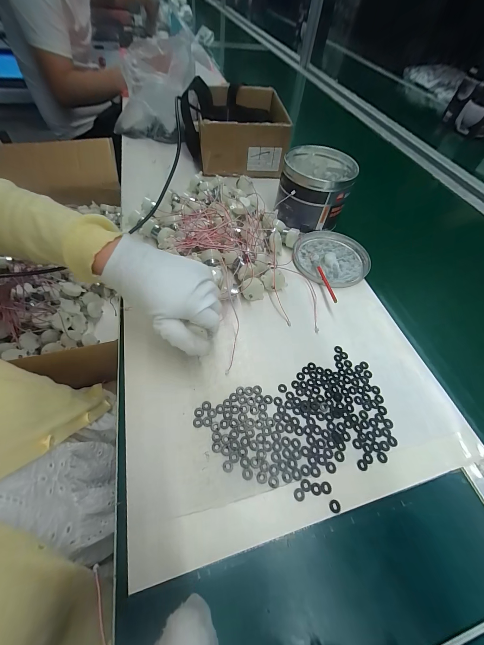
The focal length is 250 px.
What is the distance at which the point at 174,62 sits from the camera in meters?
0.501

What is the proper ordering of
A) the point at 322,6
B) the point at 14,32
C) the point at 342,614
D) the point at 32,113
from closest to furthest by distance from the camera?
the point at 342,614, the point at 14,32, the point at 32,113, the point at 322,6

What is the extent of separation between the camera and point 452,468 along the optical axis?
26.4 cm

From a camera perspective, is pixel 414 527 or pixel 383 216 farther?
pixel 383 216

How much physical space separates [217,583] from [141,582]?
0.061 metres

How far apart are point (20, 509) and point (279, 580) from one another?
21.0 cm

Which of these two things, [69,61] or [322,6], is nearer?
[69,61]

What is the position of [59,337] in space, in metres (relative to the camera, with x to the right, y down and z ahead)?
(-0.335, 0.027, 0.456)

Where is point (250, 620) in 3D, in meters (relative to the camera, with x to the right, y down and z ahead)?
(0.006, 0.233, 0.194)

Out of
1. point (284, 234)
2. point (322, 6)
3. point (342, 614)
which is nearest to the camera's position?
point (342, 614)

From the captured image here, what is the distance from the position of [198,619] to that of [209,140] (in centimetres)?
63.5

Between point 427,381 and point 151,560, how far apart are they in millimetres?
360

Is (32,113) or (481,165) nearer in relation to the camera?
(481,165)

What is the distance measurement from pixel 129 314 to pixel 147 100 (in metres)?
0.556

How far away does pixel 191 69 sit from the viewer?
1.731ft

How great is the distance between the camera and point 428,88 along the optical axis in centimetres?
113.3

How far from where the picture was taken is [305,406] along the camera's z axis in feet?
0.948

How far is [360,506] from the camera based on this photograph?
9.45 inches

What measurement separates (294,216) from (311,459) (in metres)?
0.394

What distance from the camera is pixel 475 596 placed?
0.684 feet

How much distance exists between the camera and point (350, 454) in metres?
0.264

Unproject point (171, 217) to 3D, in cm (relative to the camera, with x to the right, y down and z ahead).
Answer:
(-11.6, -17.1, 40.5)

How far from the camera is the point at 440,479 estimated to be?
258mm
